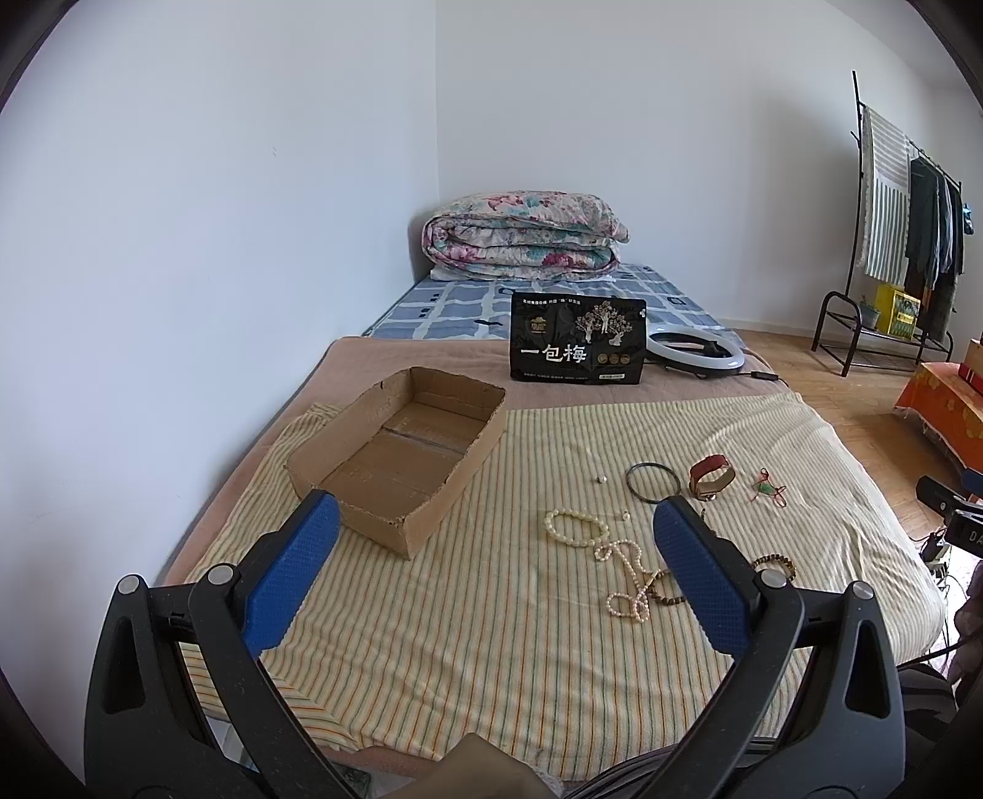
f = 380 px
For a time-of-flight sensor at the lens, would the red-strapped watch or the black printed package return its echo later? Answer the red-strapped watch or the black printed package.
the black printed package
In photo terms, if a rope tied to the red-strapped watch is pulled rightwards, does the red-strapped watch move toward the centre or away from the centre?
away from the centre
